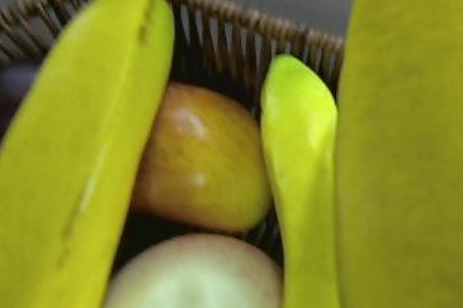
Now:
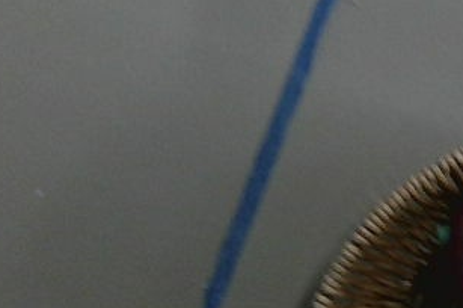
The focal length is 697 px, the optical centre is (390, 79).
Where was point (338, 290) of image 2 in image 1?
out of view
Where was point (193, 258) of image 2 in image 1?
out of view
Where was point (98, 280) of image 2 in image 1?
out of view
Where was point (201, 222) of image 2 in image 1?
out of view
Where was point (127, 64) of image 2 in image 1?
out of view
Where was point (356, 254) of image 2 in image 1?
out of view
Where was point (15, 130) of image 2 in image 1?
out of view
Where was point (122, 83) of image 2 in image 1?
out of view
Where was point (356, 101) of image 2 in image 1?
out of view
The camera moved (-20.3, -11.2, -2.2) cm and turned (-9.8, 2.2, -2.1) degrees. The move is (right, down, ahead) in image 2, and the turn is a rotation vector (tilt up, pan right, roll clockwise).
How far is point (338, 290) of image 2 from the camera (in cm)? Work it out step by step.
Match in image 1: out of view, so can't triangulate
Depth by eye ≈ 29.4 cm
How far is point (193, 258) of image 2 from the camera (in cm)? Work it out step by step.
Match in image 1: out of view, so can't triangulate
Depth by eye ≈ 33.4 cm
